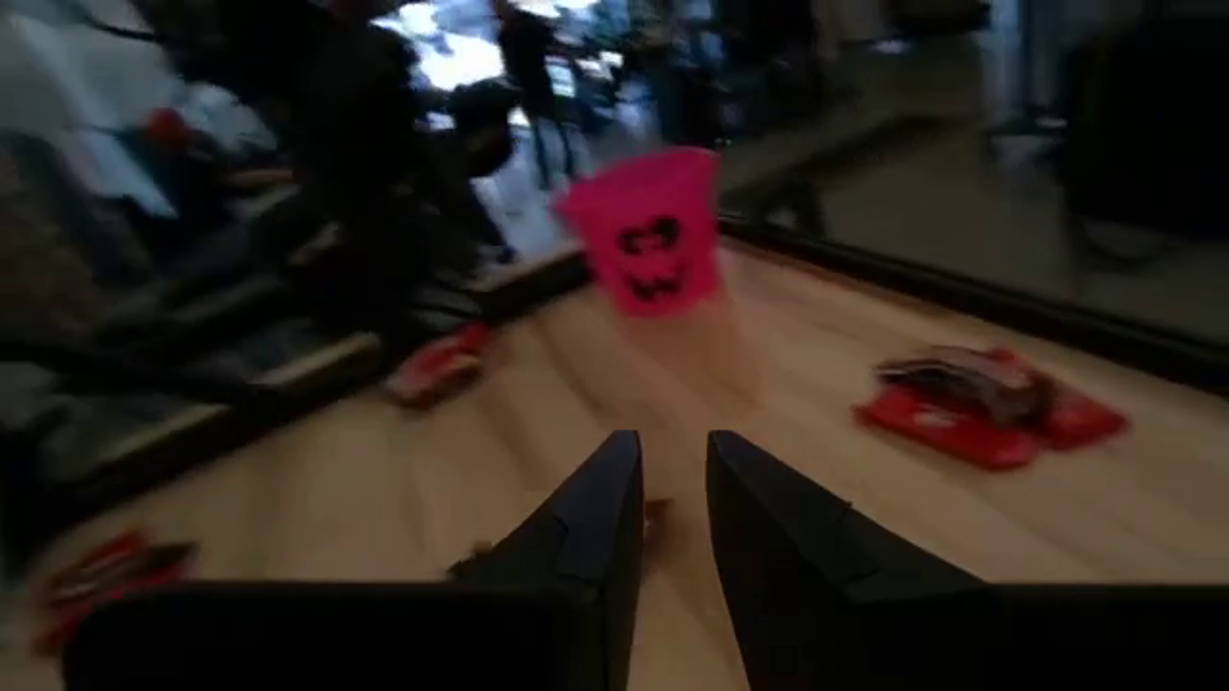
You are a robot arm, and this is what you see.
Query: I'd like to know the width of the hot pink bucket.
1: 0.124 m
2: 0.295 m
3: 0.191 m
Result: 1
